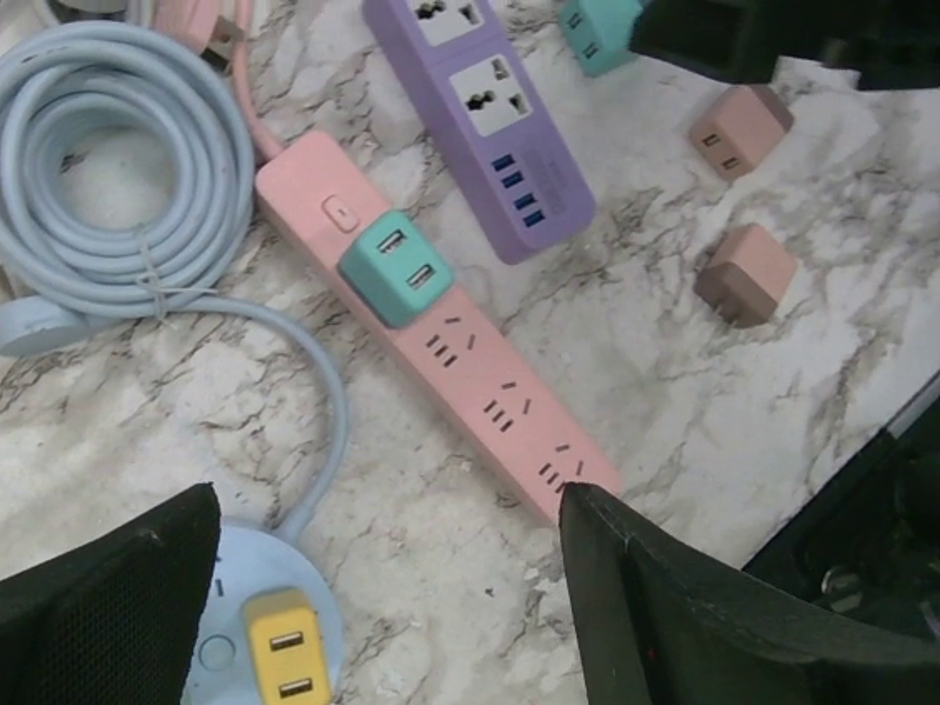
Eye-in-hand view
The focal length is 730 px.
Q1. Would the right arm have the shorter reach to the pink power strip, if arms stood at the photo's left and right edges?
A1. No

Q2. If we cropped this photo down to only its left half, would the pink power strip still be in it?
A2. Yes

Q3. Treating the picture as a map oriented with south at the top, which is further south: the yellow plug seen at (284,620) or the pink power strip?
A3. The pink power strip

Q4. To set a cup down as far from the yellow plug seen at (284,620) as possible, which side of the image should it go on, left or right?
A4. Right

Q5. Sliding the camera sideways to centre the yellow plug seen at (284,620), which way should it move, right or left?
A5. Left

